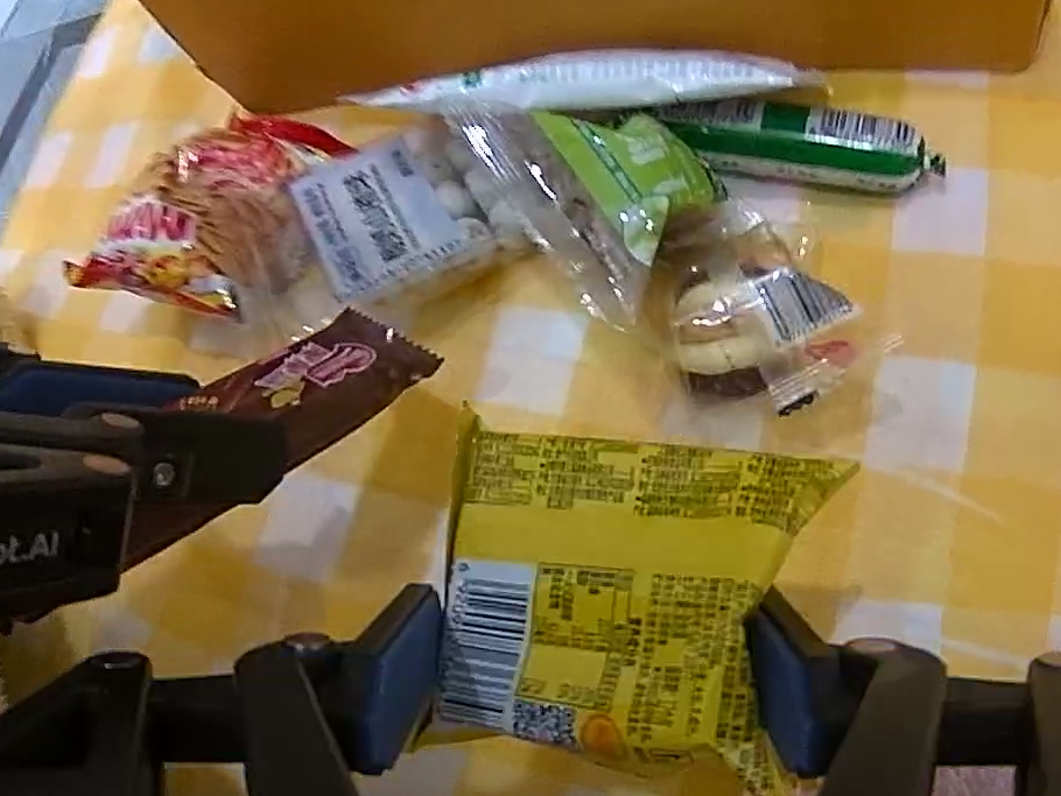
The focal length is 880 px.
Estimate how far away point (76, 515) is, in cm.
9.8
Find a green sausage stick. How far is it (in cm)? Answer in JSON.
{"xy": [789, 142], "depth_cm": 23.3}
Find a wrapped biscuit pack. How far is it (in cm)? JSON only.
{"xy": [744, 312], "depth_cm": 20.1}
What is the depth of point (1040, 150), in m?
0.232
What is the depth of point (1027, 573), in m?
0.199
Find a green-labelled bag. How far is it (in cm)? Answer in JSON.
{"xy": [606, 184], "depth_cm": 20.7}
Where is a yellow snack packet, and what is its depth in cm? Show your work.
Pixel: (630, 582)
Edge pixels: (598, 762), (659, 443)
Apparent span = sqrt((659 - 598)^2 + (762 - 443)^2) = 325 px
True span: about 5.0 cm
Distance from the camera = focal length * true span / apparent span = 880 * 5.0 / 325 = 13.5 cm
